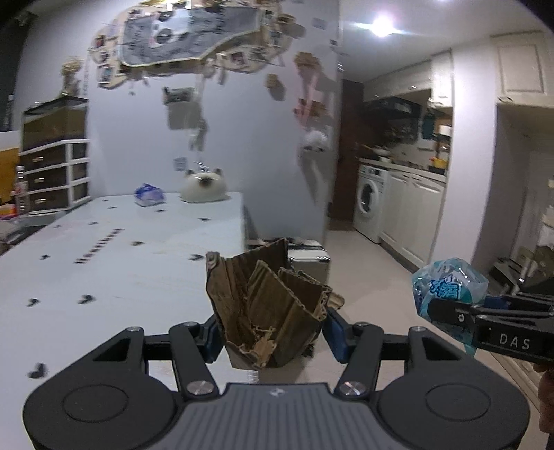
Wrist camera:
<question>Along the viewing direction, how far away is the point at column 480, row 300? Use centimetres. No need to be exact.</question>
<answer>16 cm.</answer>
<question>Determine the additional camera distance of the point at column 297, row 223 over the point at column 232, row 128. Use centimetres. No need to be exact.</question>
<answer>20 cm.</answer>
<question>If you measured from the camera, would the point at column 333, row 99 or the point at column 473, row 325 be closer?</question>
<answer>The point at column 473, row 325.</answer>
